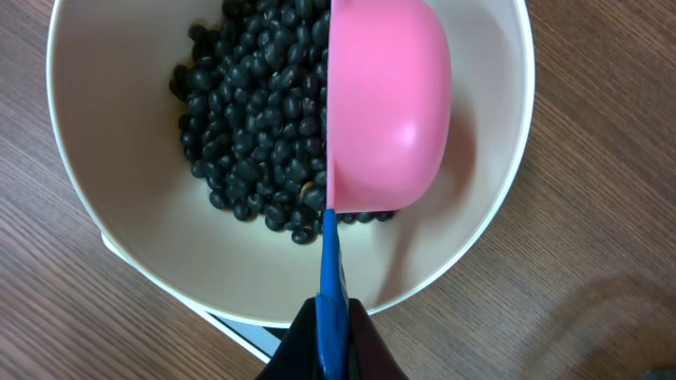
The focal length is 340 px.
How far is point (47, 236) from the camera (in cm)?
24.5
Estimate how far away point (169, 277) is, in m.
0.131
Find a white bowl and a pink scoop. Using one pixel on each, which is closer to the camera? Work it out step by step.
White bowl: pixel (233, 267), depth ~ 15.2 cm
Pink scoop: pixel (388, 117), depth ~ 9.3 cm
Compare the depths: 9.3 < 15.2
Closer: pink scoop
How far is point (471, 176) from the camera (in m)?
0.133
